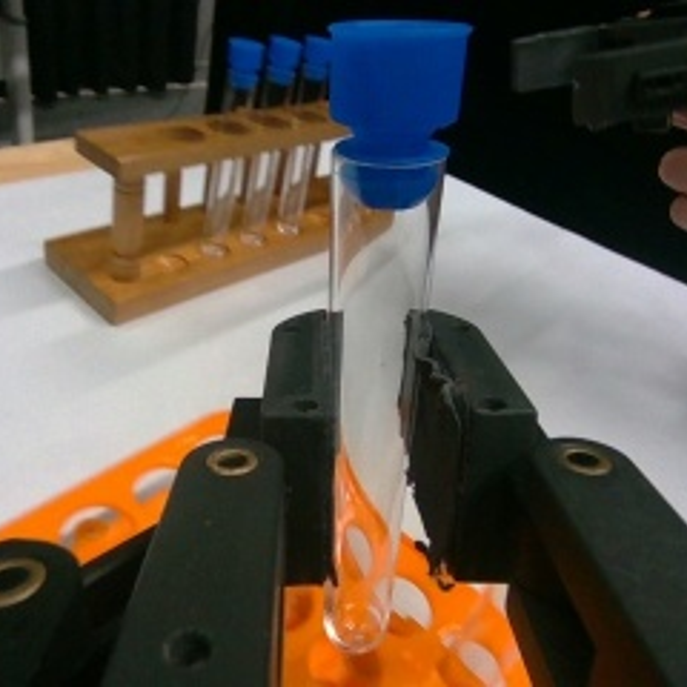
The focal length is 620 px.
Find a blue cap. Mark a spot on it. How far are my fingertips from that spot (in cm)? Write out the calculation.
Where the fingertips would meet: pixel (364, 386), depth ≈ 11.4 cm
Blue cap: pixel (399, 58), depth ≈ 5.8 cm
Forward = object depth − fingertip depth = 5.8 − 11.4 = -5.6 cm
Right of the fingertips ≈ -0.1 cm
Down from the fingertips ≈ -3.4 cm
Straight-line distance = √(forward² + right² + down²) = √((-5.6)² + (-0.1)² + (-3.4)²) = 6.6 cm
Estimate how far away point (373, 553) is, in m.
0.095
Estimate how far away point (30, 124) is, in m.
1.710
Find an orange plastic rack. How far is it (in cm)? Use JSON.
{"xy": [447, 645], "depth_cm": 15.6}
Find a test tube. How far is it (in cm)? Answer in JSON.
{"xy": [224, 170], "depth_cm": 32.4}
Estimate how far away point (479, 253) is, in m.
0.457
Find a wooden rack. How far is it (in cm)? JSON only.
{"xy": [133, 264], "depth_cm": 31.1}
